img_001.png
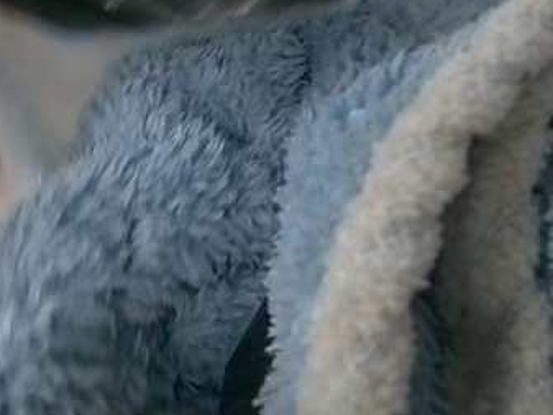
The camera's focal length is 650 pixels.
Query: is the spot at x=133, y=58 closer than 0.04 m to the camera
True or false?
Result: false
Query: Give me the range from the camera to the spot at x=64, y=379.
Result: 0.065 m.
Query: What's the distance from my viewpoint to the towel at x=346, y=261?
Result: It's about 0.056 m away.
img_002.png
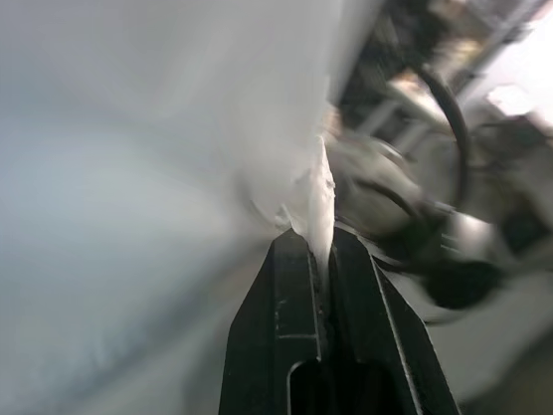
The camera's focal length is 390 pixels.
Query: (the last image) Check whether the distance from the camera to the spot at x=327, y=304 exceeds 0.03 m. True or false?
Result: true
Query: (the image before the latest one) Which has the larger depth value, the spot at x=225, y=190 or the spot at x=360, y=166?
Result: The spot at x=225, y=190, it's more distant.
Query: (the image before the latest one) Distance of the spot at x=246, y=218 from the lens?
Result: Approximately 0.079 m.
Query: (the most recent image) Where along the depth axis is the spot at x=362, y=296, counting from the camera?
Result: 0.068 m, roughly.
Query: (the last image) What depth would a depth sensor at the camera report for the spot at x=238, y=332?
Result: Maybe 0.066 m.
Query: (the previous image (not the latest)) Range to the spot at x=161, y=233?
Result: I'd say 0.076 m.
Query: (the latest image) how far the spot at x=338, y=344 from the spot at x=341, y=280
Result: ~0.012 m
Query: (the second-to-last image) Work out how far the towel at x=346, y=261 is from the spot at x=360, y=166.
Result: Around 0.009 m, point to point.
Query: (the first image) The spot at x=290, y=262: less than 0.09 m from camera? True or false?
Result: true
